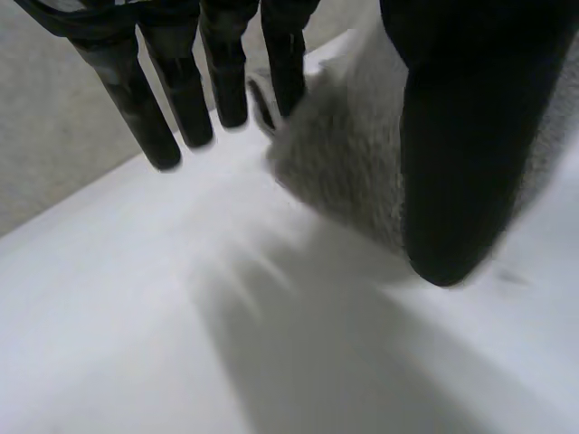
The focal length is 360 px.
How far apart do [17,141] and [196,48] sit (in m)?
0.355

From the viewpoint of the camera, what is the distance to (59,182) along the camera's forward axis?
645 millimetres

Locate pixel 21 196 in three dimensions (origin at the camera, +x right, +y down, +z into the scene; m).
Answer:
(-0.478, -0.042, 0.625)

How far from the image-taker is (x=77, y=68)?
60.5 cm

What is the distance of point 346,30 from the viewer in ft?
2.655

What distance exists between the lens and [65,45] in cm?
58.8

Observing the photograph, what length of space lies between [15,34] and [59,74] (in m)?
0.073

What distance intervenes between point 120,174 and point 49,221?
0.136m

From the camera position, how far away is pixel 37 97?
592mm

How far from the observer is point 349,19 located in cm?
81.2

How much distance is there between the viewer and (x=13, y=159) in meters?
0.603

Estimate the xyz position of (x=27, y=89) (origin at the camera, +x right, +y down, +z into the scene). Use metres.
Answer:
(-0.436, -0.216, 0.583)

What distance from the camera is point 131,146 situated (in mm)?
682

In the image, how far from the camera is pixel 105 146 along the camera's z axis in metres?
0.661

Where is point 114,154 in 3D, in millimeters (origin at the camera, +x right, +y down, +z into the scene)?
(-335, -126, 672)
